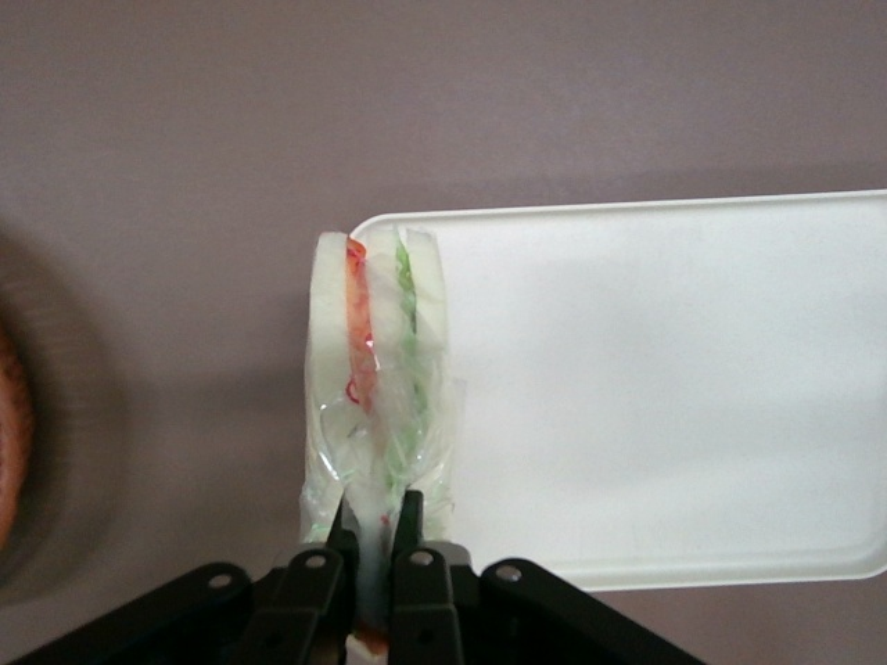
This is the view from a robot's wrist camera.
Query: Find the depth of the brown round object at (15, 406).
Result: Approx. 317 mm.
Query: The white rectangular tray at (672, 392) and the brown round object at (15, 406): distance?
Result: Approx. 412 mm.
